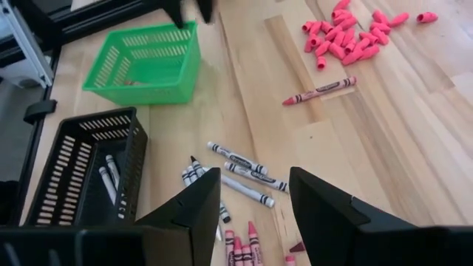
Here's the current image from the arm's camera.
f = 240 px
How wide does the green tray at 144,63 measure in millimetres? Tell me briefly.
Somewhere near 158 millimetres.
